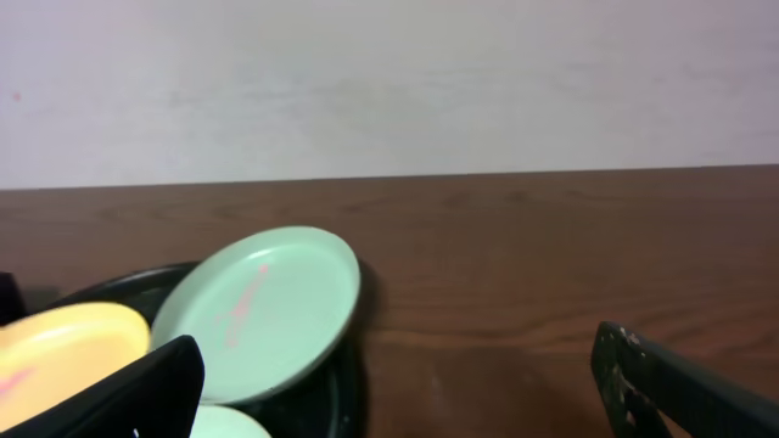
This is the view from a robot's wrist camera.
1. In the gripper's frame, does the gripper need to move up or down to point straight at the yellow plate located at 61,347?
Down.
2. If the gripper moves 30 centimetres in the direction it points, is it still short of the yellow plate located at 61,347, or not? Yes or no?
No.
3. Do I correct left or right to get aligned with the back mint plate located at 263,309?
Left.
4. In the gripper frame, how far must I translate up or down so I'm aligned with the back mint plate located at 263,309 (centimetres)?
Down: 15.3 centimetres.
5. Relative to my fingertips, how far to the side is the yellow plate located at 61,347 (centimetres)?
Left: 29.3 centimetres.
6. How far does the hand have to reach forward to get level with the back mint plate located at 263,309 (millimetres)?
217 millimetres.
